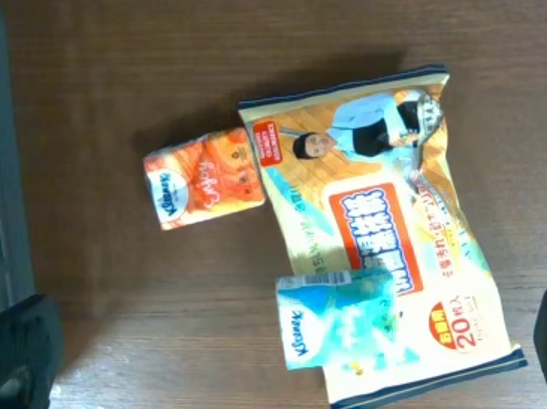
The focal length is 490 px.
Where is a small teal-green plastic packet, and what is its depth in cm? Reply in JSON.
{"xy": [335, 305], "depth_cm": 29.4}
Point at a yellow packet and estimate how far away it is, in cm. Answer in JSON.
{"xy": [348, 139], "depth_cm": 30.1}
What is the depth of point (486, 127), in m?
0.333
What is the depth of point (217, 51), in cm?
34.4
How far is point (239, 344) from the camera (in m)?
0.362
